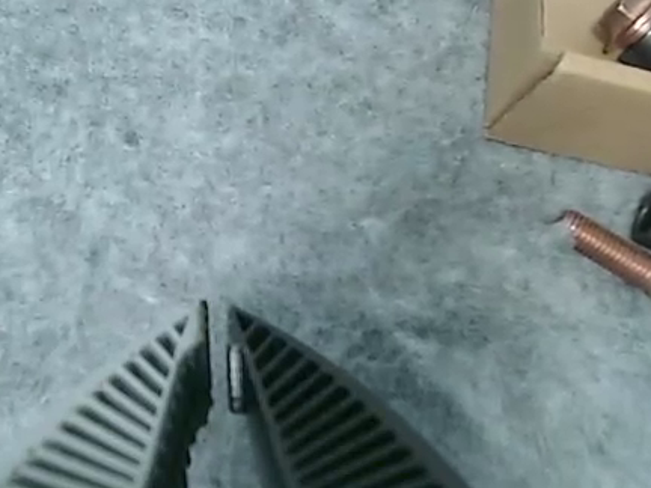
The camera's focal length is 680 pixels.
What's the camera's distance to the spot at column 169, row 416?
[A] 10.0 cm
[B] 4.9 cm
[A] 10.0 cm
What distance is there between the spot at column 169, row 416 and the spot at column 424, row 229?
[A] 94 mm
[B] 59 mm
[A] 94 mm
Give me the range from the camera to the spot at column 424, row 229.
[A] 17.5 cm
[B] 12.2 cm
[A] 17.5 cm
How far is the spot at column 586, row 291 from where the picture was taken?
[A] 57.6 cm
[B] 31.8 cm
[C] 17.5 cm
[C] 17.5 cm
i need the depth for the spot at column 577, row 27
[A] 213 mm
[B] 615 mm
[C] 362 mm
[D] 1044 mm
[A] 213 mm
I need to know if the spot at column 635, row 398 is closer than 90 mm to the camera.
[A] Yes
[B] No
[B] No
